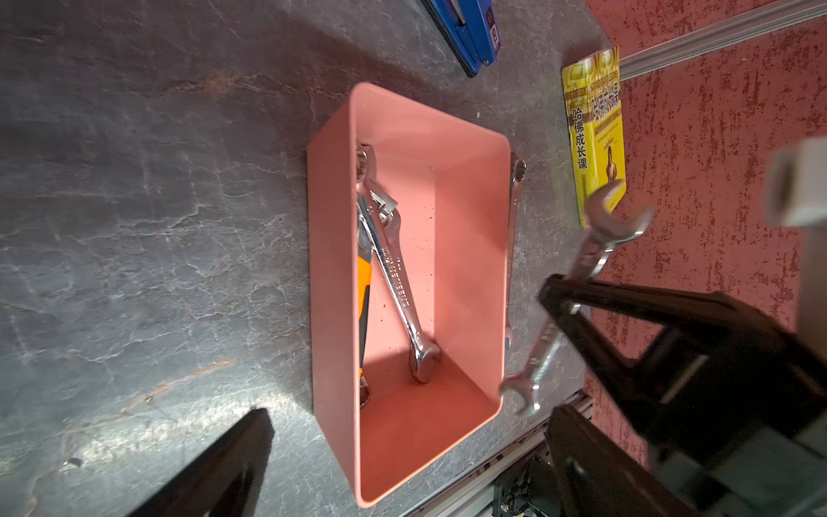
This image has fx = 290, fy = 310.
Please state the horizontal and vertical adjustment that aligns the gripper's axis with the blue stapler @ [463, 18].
0.05 meters right, 0.16 meters up
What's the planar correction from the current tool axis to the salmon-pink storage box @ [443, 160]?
0.03 meters right, 0.04 meters up
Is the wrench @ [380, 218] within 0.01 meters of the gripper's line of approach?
no
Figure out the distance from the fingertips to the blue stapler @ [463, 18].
approx. 0.34 meters
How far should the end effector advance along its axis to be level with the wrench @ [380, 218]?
approx. 0.18 meters
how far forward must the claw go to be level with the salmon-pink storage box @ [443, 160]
approx. 0.24 meters
